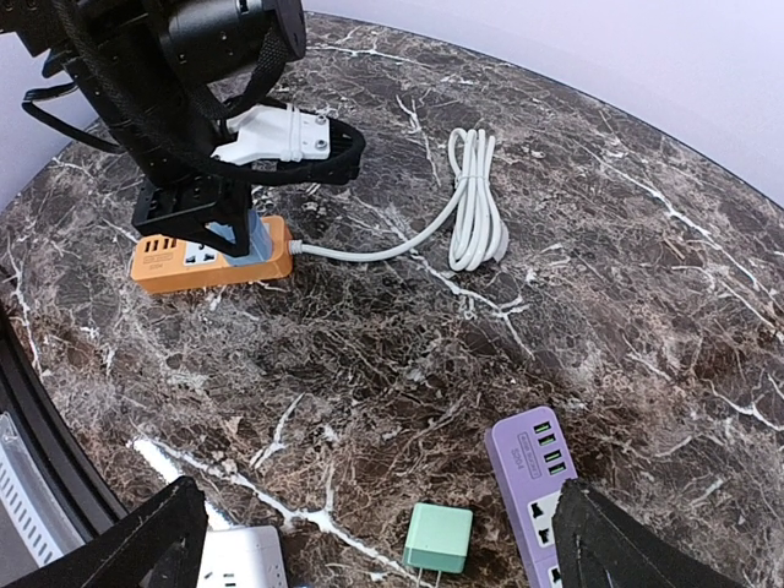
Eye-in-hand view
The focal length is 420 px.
Prompt: One statement says the purple power strip is right of the image centre; another says it is left. Which should be rejected, the first or the second?
1) the first
2) the second
Response: 2)

Prompt: Would nudging the purple power strip a little to the left in the camera's view make the gap between the purple power strip and the gripper larger or smaller?
1) smaller
2) larger
Response: 1)

